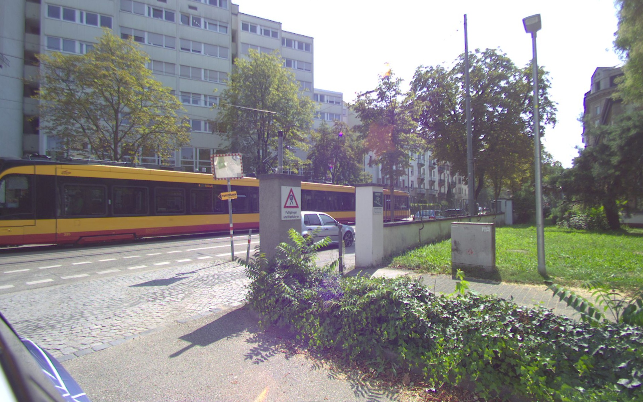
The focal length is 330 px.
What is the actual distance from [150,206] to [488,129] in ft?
91.8

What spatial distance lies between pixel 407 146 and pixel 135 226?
579 inches

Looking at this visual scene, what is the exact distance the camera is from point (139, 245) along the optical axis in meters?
14.7

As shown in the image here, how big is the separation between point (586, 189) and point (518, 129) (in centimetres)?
1052

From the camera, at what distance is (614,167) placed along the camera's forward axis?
14652 mm

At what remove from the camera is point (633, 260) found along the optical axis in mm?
7089

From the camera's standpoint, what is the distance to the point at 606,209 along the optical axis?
16.7 meters

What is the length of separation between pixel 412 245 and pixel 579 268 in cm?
378

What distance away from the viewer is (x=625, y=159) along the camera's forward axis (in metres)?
14.3

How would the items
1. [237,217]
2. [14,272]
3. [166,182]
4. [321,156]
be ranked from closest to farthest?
[14,272] → [166,182] → [237,217] → [321,156]

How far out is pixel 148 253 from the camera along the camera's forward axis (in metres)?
11.9

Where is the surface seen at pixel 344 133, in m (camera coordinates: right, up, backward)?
(3.61, 8.35, -43.45)

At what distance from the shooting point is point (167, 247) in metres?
13.7

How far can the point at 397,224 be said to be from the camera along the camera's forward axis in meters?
8.62

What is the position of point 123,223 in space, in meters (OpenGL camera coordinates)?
(-8.25, -1.01, -14.29)

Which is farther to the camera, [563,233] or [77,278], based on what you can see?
[563,233]

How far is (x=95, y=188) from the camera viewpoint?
13393mm

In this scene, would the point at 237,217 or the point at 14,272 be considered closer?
the point at 14,272

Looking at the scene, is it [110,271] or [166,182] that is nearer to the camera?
[110,271]

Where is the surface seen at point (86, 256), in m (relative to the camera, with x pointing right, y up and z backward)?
(-7.84, -1.86, -11.37)

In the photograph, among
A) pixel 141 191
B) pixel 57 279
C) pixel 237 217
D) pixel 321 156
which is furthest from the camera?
pixel 321 156

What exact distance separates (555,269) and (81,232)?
15.3 metres

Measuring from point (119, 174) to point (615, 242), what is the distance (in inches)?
715
